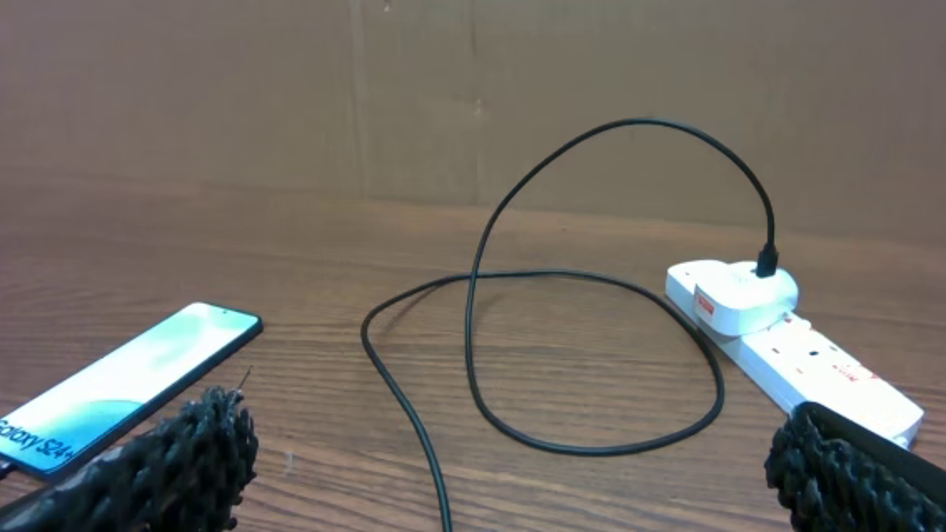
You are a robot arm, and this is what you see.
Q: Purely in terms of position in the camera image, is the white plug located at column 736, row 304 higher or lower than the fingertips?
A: higher
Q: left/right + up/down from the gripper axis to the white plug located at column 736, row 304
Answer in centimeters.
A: 14.4 to the right / 13.1 down
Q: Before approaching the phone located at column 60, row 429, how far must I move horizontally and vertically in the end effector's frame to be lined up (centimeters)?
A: 28.1 to the left / 17.2 down
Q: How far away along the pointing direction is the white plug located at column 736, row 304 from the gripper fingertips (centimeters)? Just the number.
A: 24.8
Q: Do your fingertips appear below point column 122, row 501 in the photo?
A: no
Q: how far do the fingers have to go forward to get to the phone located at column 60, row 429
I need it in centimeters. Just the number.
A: 17.0
